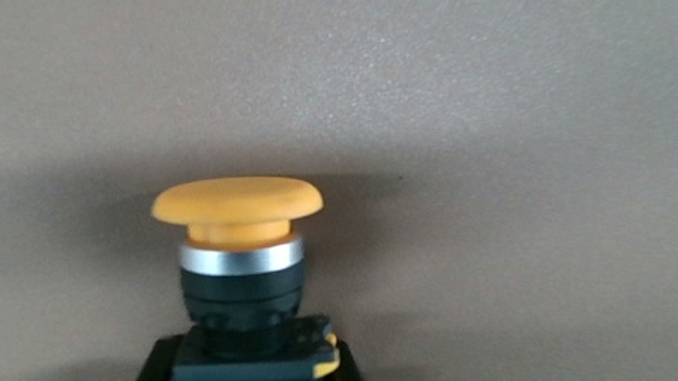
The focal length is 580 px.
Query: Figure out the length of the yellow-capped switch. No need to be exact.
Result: 4 cm.
